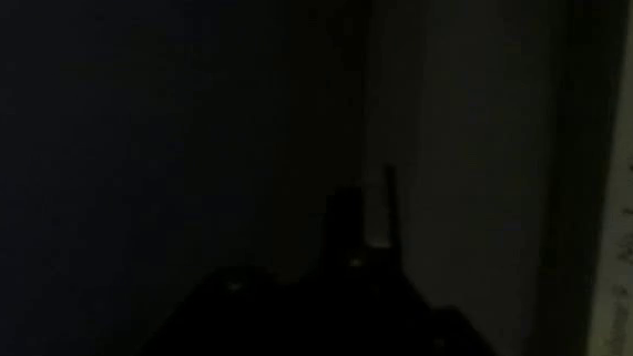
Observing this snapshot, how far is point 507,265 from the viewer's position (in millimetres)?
330

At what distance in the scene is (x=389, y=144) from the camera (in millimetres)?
332

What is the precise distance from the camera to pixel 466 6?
0.30 metres

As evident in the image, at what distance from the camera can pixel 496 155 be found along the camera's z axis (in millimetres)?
319

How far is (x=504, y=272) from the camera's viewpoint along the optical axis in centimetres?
33.2

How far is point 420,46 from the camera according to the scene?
315 millimetres
